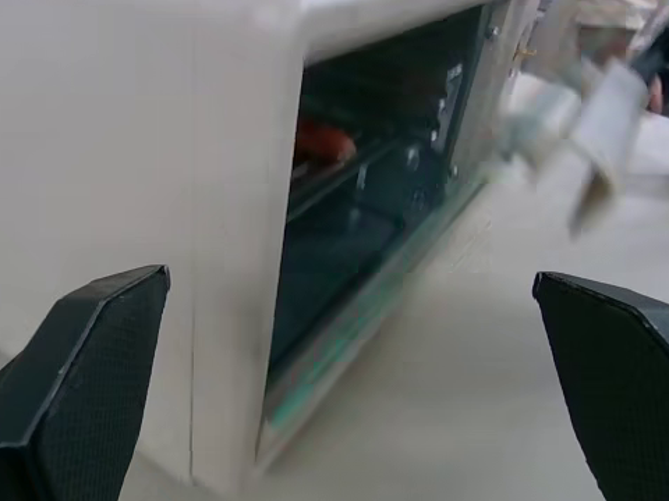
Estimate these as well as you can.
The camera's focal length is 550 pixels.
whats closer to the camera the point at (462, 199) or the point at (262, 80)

point at (262, 80)

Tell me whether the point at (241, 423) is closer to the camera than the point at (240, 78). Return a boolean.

False

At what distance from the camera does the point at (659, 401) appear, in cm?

7.0

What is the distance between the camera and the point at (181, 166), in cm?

13.7

